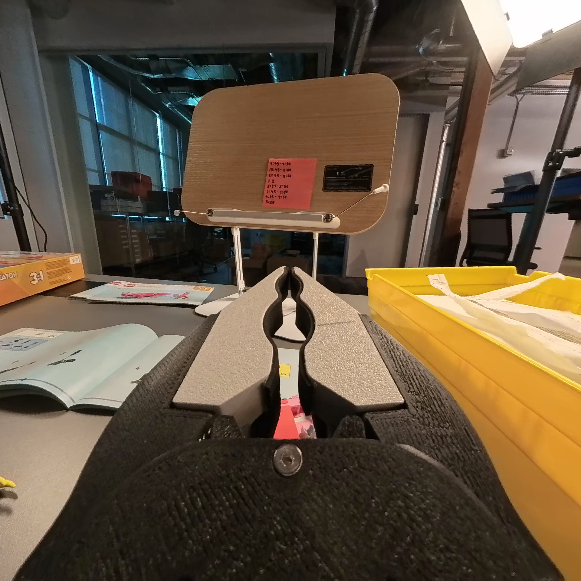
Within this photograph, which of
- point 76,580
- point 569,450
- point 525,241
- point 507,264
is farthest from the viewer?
point 507,264

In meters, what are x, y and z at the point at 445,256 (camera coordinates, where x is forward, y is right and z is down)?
(2.546, 1.620, -0.356)

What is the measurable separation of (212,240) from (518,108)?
5220 mm

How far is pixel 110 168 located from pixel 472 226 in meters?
4.96

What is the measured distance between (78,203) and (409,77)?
4.44m

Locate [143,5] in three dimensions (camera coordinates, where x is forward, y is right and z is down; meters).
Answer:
(2.267, -1.363, -2.649)

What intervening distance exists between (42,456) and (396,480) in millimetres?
229

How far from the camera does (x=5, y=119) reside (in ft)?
8.08

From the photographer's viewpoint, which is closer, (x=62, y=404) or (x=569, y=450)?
(x=569, y=450)

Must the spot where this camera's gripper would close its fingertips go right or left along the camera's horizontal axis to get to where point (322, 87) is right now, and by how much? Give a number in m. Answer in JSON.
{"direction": "right", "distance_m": 0.049}

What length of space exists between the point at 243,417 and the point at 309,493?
0.03 m

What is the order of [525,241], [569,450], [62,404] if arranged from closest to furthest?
[569,450], [62,404], [525,241]

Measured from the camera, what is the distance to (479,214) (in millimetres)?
2454

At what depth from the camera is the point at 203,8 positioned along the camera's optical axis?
87.84 inches

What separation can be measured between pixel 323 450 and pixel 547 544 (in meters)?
0.15

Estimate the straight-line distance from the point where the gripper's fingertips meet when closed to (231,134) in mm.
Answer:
368

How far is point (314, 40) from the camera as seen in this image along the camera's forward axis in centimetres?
221.2

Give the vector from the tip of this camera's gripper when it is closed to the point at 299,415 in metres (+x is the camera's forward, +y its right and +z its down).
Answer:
(0.016, 0.006, 0.100)

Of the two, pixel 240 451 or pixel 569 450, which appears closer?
pixel 240 451

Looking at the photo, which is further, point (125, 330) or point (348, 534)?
point (125, 330)

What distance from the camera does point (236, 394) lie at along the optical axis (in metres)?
0.07

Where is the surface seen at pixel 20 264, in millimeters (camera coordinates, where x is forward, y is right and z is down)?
(422, -468, -45)

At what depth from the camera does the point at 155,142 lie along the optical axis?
4.61m

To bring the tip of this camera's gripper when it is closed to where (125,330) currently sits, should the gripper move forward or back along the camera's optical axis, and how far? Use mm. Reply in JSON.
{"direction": "forward", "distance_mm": 144}

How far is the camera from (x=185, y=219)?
4473 millimetres

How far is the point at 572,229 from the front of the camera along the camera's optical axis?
3943 mm

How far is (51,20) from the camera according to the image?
2.36 metres
